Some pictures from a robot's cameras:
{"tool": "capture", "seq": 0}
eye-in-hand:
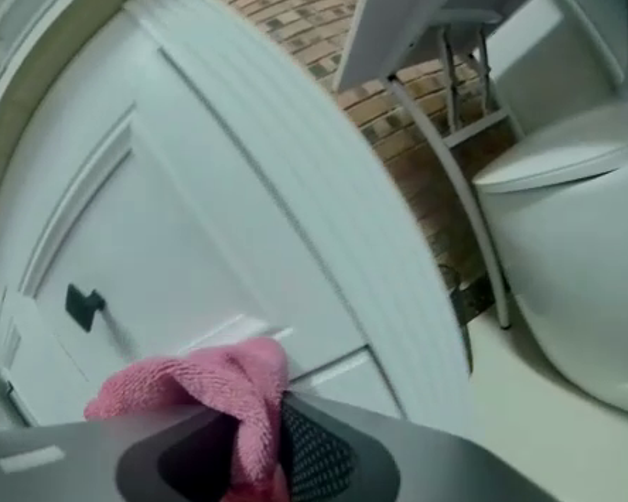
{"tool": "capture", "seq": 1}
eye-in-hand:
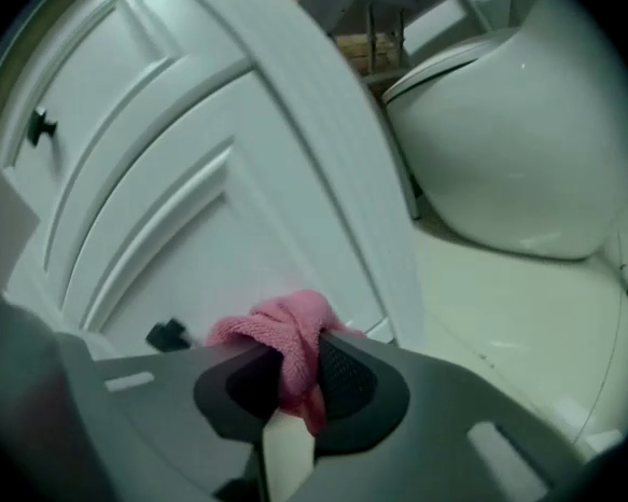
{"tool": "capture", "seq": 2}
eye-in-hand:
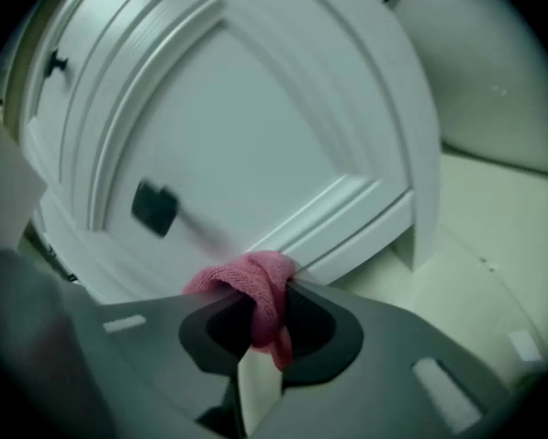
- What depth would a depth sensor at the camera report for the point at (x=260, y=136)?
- 0.074 m
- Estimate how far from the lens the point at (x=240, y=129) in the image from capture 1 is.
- 0.066 m
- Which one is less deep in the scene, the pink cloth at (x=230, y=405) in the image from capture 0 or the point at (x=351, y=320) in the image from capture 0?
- the pink cloth at (x=230, y=405) in the image from capture 0
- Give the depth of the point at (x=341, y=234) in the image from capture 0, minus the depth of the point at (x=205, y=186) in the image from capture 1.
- 0.031 m
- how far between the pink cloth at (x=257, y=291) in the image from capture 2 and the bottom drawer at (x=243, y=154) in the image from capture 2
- 0.089 m
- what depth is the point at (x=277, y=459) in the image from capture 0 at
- 0.075 m
